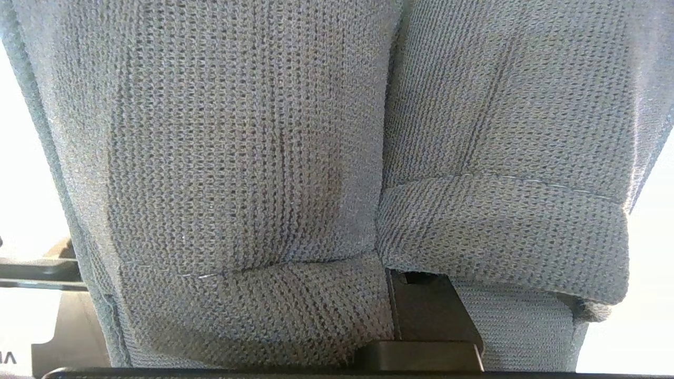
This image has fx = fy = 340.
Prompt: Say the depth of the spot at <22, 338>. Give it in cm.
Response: Roughly 32.5cm.

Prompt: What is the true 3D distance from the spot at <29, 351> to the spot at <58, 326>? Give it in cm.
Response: Roughly 4.2cm.

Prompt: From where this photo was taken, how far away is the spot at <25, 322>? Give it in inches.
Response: Roughly 12.7in.

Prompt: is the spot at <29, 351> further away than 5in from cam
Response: Yes.

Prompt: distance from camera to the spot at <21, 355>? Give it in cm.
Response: Roughly 32.8cm.

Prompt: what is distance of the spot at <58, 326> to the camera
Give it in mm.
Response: Roughly 323mm.

